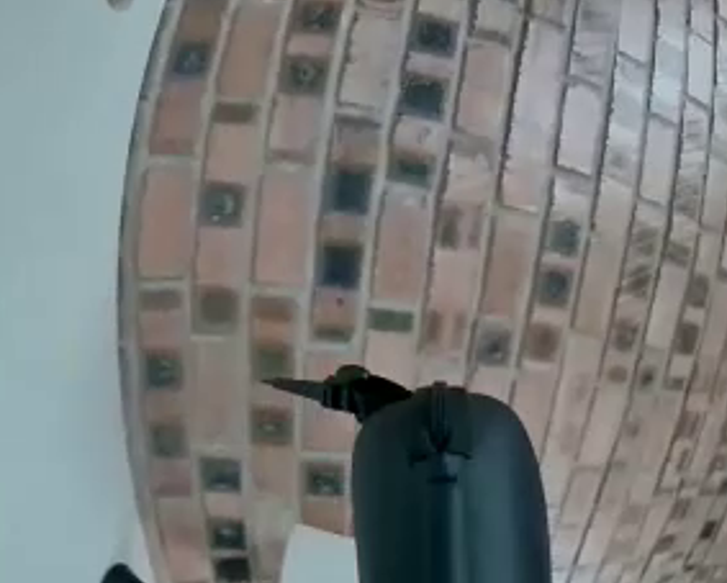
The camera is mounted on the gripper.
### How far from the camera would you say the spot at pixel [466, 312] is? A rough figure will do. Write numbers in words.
Seventeen inches

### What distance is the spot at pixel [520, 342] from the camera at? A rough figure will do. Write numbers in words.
Seventeen inches

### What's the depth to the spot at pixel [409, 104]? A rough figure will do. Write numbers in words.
Seventeen inches

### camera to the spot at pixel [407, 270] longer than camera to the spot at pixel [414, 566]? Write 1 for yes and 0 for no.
1

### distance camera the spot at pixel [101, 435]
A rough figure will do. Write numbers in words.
Fourteen inches

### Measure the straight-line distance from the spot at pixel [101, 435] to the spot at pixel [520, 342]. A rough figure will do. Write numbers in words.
Eighteen inches

